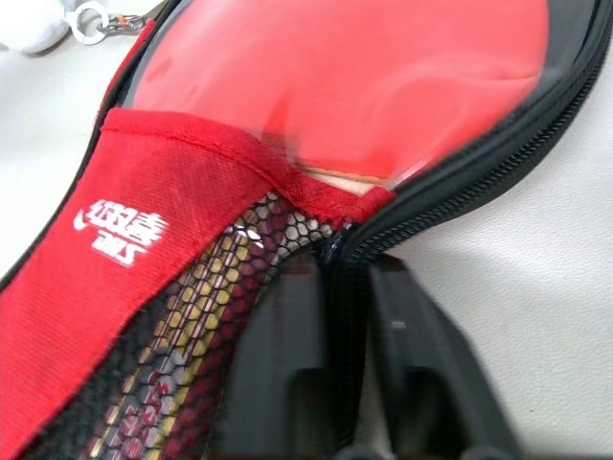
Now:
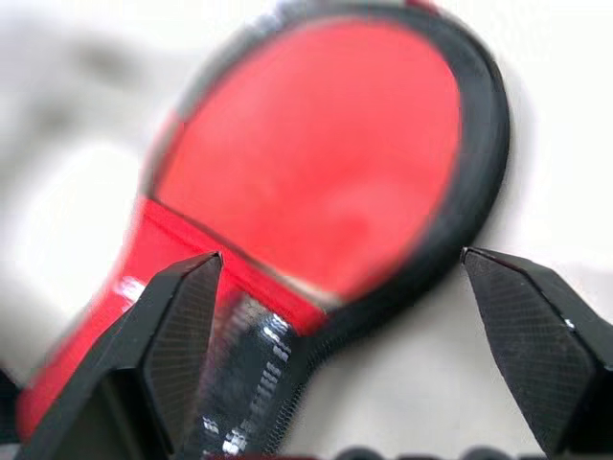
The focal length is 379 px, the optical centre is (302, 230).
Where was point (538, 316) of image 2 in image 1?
on the gripper
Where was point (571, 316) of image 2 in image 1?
on the gripper
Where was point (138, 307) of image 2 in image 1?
on the gripper
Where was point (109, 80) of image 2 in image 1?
out of view
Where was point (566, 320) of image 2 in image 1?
on the gripper
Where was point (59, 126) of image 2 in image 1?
out of view
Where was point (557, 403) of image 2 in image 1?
on the gripper
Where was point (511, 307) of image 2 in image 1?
on the gripper
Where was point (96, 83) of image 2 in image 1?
out of view
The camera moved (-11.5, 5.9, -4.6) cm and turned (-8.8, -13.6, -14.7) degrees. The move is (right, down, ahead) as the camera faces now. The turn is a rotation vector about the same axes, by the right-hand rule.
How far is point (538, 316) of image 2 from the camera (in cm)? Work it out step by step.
Same point in image 1: it moves with the camera, so can't triangulate
Depth ≈ 7.2 cm
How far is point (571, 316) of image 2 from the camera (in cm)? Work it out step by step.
Same point in image 1: it moves with the camera, so can't triangulate
Depth ≈ 6.6 cm
